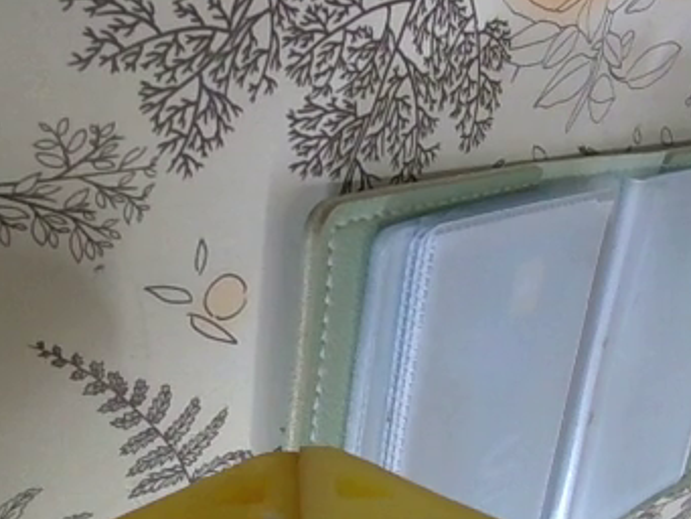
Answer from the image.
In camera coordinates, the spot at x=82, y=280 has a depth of 10 centimetres.
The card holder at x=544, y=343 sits 16 centimetres from the camera.
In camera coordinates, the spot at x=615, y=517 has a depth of 22 centimetres.
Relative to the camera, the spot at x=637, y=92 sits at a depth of 17 centimetres.
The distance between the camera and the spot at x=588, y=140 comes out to 16 centimetres.
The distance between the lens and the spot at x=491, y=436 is 16 centimetres.
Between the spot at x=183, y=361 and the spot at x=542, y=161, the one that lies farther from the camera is the spot at x=542, y=161.
